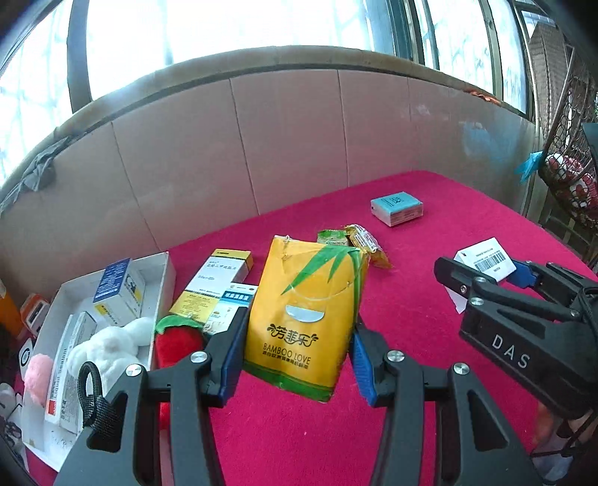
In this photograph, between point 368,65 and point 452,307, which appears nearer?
point 452,307

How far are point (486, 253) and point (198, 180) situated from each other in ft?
1.258

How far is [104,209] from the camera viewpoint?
28.2cm

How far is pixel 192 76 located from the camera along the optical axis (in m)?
0.268

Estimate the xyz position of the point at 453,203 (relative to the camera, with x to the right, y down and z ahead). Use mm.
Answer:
(300, -94, 363)

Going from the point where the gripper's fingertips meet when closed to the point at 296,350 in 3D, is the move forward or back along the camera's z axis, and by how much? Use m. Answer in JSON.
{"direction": "back", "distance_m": 0.038}

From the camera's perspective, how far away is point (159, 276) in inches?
11.67

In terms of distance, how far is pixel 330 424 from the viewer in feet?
0.459

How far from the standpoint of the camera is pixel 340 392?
0.161 meters

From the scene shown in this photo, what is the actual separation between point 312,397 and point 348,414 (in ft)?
0.308

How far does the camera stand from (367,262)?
0.104 metres

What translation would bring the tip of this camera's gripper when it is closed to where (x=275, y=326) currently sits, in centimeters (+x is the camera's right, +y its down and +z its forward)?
(-0.9, -0.2, -3.1)

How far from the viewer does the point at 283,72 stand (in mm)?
296

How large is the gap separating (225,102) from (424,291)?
37.9 cm

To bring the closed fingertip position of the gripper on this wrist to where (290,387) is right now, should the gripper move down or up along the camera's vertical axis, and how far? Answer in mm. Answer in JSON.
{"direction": "down", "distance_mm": 25}

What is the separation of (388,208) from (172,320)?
1.020 feet

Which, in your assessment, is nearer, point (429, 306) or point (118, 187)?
point (429, 306)

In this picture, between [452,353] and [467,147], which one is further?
[467,147]

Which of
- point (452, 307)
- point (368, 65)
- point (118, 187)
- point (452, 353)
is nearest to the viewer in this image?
point (452, 353)

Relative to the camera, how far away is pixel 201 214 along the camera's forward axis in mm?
370

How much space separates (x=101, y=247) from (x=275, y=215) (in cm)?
33.7

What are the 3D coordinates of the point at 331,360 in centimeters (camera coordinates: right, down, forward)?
(1.4, 4.6, 8.8)

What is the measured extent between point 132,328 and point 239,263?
0.151m

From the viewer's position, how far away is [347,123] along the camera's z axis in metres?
0.388

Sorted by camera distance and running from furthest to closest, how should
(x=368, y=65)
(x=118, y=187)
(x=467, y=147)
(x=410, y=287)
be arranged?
(x=467, y=147) → (x=368, y=65) → (x=118, y=187) → (x=410, y=287)

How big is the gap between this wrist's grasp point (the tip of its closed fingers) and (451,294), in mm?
109

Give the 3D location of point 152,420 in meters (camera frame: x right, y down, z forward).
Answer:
(-0.050, 0.058, 0.051)
